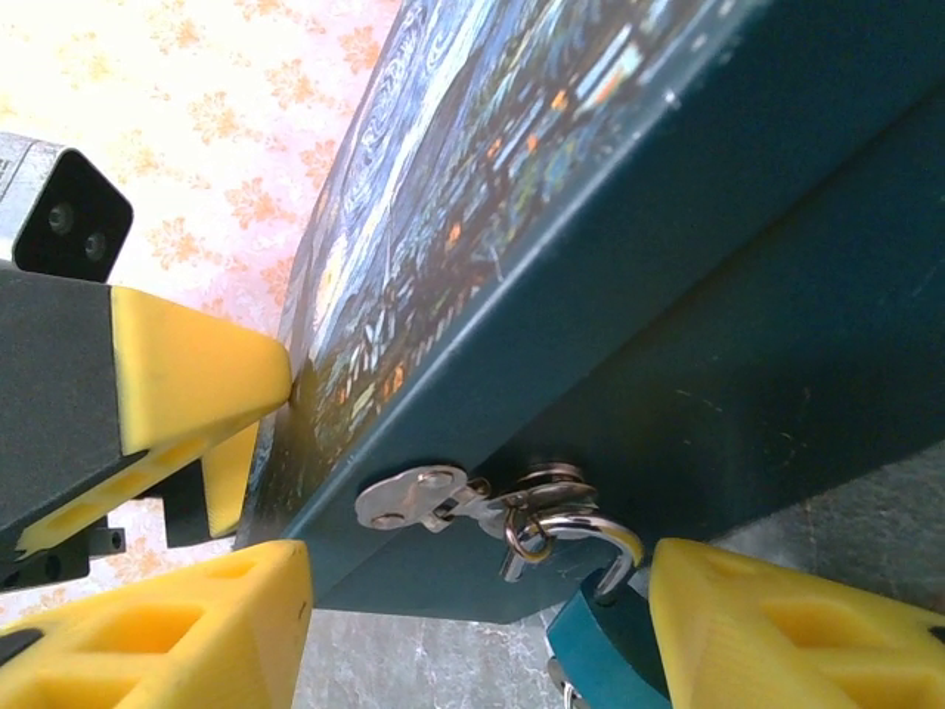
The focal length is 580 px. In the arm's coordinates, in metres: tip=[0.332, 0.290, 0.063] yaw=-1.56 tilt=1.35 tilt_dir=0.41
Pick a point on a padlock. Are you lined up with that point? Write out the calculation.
Padlock: pixel (601, 650)
Where the gripper would land if lowered straight down: (480, 566)
Gap right in the image ~ -0.005 m (measured in the arm's xy plane; from this camera angle, the point appears right of the landing spot)
Gap up in the image ~ -0.009 m
Image right, in the arm's axes = (cos(yaw), sin(yaw)) = (cos(-1.56), sin(-1.56)) = (0.011, -1.000)
Image up, in the arm's axes = (-sin(yaw), cos(yaw)) = (1.000, 0.011)
Move = gap right * image right + gap up * image up = -0.005 * (0.011, -1.000) + (-0.009) * (1.000, 0.011) = (-0.009, 0.005) m
New position = tip + move = (0.332, 0.290) + (-0.009, 0.005) = (0.323, 0.295) m
Length of the move = sqrt((-0.009)**2 + 0.005**2) = 0.010 m
Lined up (within 0.02 m)? 0.010 < 0.02, so yes
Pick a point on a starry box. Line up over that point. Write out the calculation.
Starry box: pixel (709, 266)
Where the gripper would land if lowered straight down: (480, 566)
Gap right in the image ~ 0.061 m
Gap up in the image ~ 0.007 m
Image right, in the arm's axes = (cos(yaw), sin(yaw)) = (cos(-1.56), sin(-1.56)) = (0.011, -1.000)
Image up, in the arm's axes = (-sin(yaw), cos(yaw)) = (1.000, 0.011)
Move = gap right * image right + gap up * image up = 0.061 * (0.011, -1.000) + 0.007 * (1.000, 0.011) = (0.008, -0.061) m
New position = tip + move = (0.332, 0.290) + (0.008, -0.061) = (0.340, 0.229) m
Length of the move = sqrt(0.008**2 + (-0.061)**2) = 0.062 m
Already lined up (within 0.02 m)? 0.062 >= 0.02, so no
